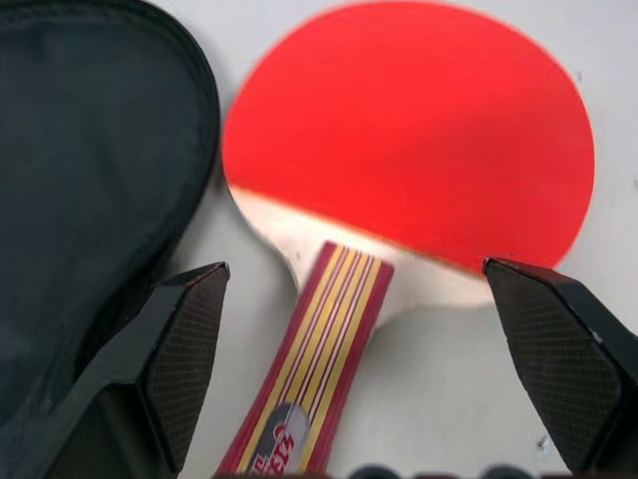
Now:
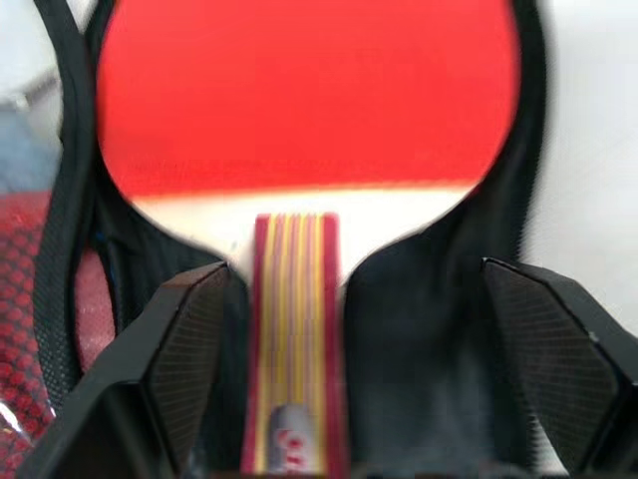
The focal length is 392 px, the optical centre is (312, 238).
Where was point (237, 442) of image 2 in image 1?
out of view
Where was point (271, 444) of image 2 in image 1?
moved
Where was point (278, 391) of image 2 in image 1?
moved
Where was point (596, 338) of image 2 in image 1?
on the gripper
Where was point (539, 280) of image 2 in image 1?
on the gripper
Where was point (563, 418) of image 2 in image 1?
on the gripper
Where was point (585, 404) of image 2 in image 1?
on the gripper
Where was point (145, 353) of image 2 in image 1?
on the gripper
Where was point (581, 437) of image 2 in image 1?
on the gripper
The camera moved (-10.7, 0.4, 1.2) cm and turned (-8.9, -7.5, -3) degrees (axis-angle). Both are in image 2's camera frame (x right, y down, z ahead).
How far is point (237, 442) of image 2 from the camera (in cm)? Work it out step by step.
Same point in image 1: out of view, so can't triangulate
Estimated depth ≈ 10.3 cm
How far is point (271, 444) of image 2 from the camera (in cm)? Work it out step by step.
Same point in image 1: it moved, so can't triangulate
Estimated depth ≈ 9.8 cm
